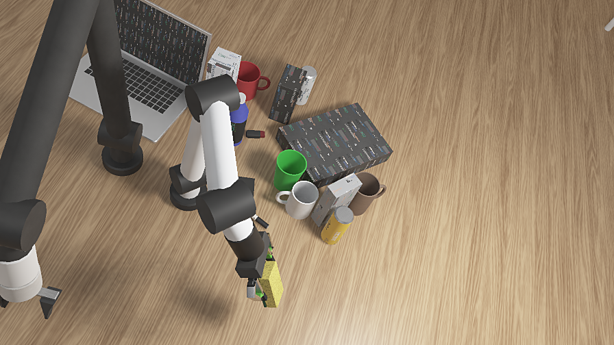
So which is further, the can at pixel (337, 224) or the spot at pixel (332, 61)?
spot at pixel (332, 61)
So which is further, the spot at pixel (160, 92) or the spot at pixel (536, 25)?
spot at pixel (536, 25)
So which is further, the mug at pixel (249, 75) or the spot at pixel (137, 150)?
mug at pixel (249, 75)
So which is further, the spot at pixel (130, 44) or the spot at pixel (338, 70)?
spot at pixel (338, 70)
Give the depth of the cup at pixel (290, 165) relative to the camera. Give it in metres. Just the number.
1.42
What's the length of the vector from the can at pixel (337, 224) to the cup at pixel (290, 165) (metres)? Just the number.
0.24
Say how far the spot at pixel (137, 150) is from the mug at pixel (249, 75). Give it in metres. Just the number.
0.44
The spot at pixel (433, 307) — depth (metres)? Just the number.
1.34
